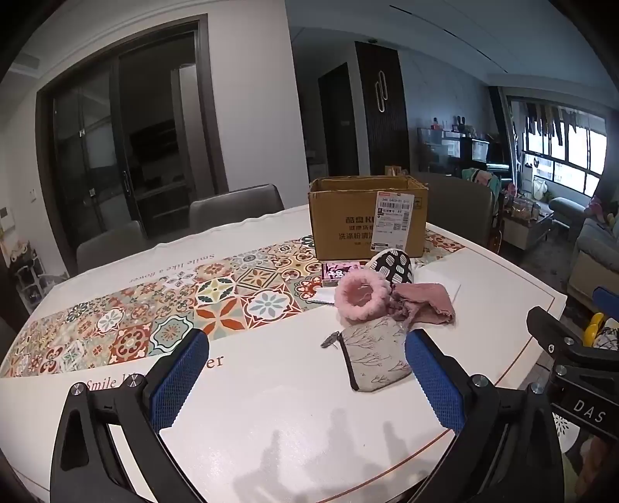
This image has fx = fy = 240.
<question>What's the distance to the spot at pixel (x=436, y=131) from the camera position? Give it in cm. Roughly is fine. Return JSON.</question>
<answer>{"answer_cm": 265}</answer>
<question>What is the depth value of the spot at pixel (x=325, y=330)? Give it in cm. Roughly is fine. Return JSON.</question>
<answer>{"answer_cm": 33}</answer>
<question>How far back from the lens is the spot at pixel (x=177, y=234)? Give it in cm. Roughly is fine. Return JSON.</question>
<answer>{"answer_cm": 316}</answer>
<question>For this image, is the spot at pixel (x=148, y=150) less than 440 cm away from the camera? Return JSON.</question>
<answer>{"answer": true}</answer>
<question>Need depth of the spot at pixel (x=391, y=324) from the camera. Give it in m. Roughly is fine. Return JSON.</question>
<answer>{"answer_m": 0.28}</answer>
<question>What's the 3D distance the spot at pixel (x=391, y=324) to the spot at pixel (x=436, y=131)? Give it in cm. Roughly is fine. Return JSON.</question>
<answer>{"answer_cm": 354}</answer>
